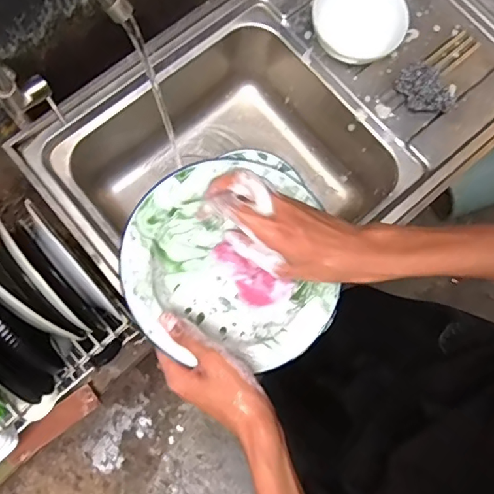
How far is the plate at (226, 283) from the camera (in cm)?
50.8
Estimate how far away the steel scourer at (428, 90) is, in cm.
78.6
